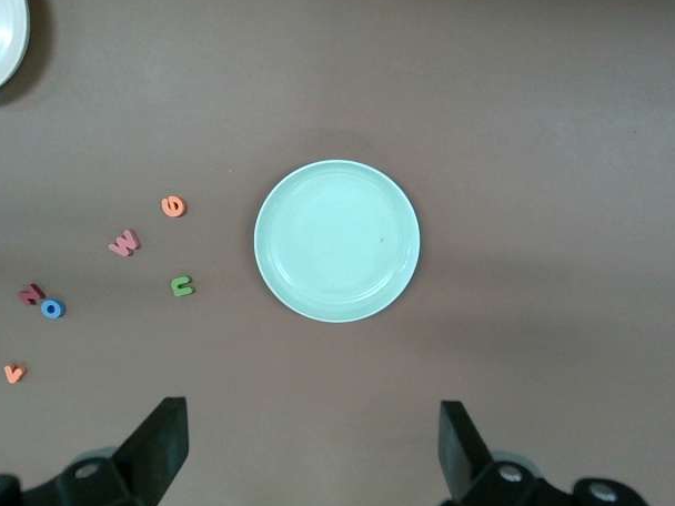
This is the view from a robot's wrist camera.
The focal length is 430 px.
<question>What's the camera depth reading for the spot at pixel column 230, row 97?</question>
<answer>Roughly 50.7 centimetres.</answer>
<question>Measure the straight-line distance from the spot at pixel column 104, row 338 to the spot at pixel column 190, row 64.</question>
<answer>Roughly 37.2 centimetres.</answer>
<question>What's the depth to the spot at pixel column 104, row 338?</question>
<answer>Roughly 57.9 centimetres.</answer>
